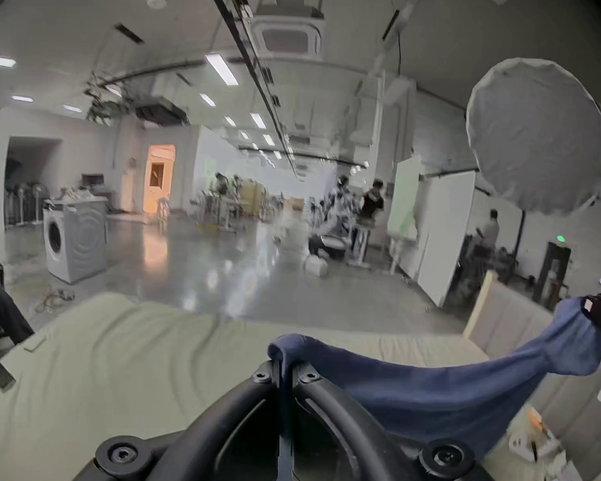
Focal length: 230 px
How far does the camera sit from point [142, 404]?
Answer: 1.2 ft
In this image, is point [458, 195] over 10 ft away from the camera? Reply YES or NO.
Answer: NO
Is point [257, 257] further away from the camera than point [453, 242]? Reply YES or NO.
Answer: YES
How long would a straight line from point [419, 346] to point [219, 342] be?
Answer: 2.8 ft
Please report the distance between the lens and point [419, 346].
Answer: 2.9 ft
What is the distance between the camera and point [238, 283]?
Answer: 7.9 ft
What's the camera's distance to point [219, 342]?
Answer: 2.3 ft
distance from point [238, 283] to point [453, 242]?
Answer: 8.3 ft
